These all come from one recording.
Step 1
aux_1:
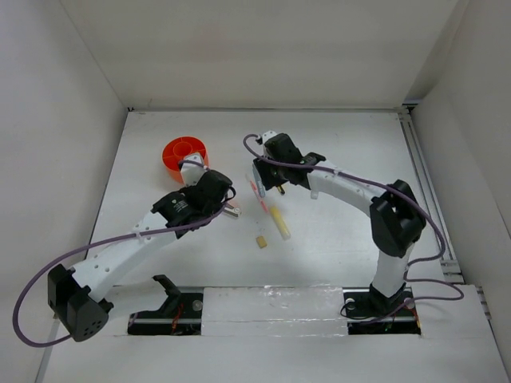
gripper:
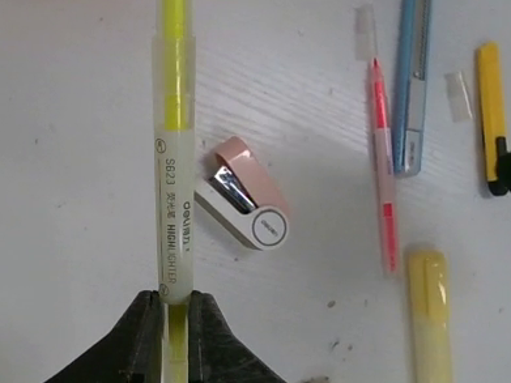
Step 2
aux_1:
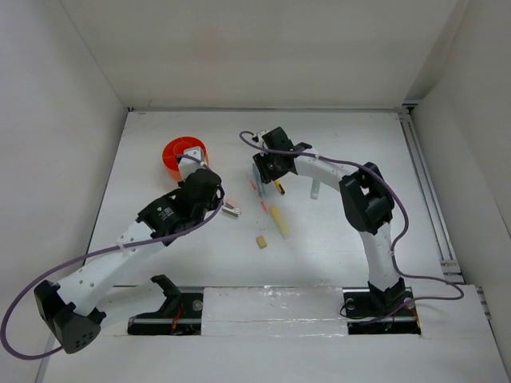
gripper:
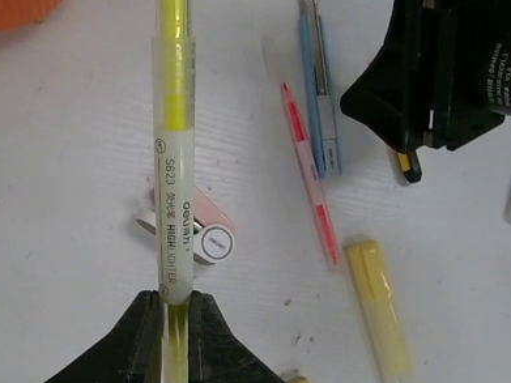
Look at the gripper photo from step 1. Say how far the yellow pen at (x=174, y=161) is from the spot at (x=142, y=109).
Approx. 18.7 centimeters.

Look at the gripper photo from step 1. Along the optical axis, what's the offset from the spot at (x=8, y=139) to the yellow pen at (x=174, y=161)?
Approx. -15.3 centimeters.

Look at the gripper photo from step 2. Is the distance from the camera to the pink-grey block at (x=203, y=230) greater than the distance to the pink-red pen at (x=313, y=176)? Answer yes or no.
No.

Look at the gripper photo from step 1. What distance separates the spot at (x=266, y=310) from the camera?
Approx. 32.1 centimeters.

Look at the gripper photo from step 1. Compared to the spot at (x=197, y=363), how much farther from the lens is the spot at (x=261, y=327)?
Approx. 23.2 centimeters.

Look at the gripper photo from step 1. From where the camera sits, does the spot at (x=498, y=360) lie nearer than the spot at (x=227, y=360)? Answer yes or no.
No.

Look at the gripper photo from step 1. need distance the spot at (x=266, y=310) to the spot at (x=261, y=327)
Approx. 1.1 centimeters.

